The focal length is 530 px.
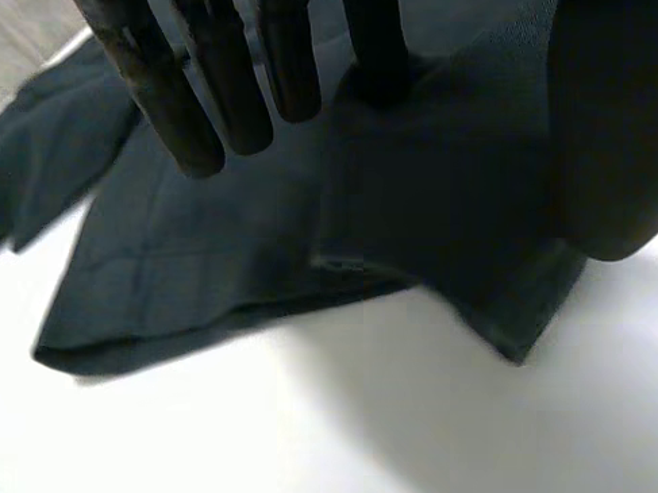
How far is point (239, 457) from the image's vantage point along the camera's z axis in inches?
7.79

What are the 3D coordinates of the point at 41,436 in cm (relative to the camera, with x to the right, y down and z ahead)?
(-11.9, 7.9, 23.2)

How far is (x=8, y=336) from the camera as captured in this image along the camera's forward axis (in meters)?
0.290

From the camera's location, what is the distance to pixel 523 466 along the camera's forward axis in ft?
0.532

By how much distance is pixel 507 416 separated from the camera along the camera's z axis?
172 millimetres

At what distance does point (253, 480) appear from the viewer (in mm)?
191

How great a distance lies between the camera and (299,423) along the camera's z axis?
0.197 meters

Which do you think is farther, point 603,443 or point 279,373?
point 279,373

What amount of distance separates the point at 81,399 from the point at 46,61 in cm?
55.5

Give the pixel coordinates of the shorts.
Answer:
(203,258)

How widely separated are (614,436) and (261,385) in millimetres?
125

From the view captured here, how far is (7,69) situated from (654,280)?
2.290 ft

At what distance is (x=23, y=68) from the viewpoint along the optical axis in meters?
0.638

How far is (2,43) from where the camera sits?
24.34 inches

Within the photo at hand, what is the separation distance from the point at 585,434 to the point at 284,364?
11.1 cm

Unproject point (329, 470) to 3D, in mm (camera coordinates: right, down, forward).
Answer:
(0, 76, 183)
